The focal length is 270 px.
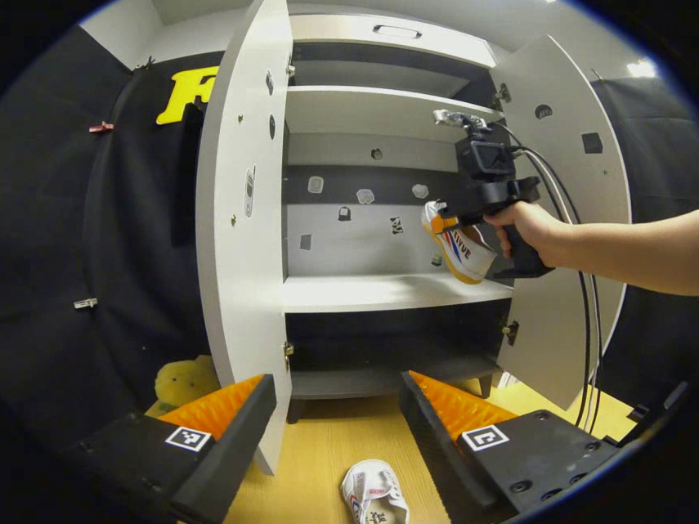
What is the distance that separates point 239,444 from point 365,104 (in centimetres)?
61.3

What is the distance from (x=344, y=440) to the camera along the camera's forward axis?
412 millimetres

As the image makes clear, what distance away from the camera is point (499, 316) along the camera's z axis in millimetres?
499

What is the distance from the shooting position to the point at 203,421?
84 millimetres

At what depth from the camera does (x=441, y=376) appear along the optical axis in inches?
18.06

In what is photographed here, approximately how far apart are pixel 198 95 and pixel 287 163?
1.766 feet

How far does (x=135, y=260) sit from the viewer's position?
0.666 metres

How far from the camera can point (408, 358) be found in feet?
1.779

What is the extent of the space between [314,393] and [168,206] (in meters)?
0.748

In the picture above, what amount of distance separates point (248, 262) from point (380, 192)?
0.526 m

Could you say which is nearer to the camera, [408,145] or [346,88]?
[346,88]

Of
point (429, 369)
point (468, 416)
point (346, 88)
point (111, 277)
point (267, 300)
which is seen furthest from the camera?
point (111, 277)

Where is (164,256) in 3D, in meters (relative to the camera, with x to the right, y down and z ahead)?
(-0.590, -0.016, 0.687)

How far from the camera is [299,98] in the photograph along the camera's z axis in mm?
427

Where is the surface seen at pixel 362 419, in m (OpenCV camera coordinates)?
(0.034, 0.395, 0.479)

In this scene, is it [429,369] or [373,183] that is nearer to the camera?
[429,369]

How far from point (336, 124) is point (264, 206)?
1.444 feet

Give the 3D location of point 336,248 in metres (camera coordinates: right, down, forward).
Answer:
(-0.034, -0.039, 0.690)

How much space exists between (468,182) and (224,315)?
69.6cm

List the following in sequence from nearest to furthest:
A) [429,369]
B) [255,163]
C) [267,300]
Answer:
[255,163] < [267,300] < [429,369]

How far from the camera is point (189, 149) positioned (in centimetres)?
64.6

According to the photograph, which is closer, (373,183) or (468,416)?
(468,416)

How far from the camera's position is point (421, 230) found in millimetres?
701
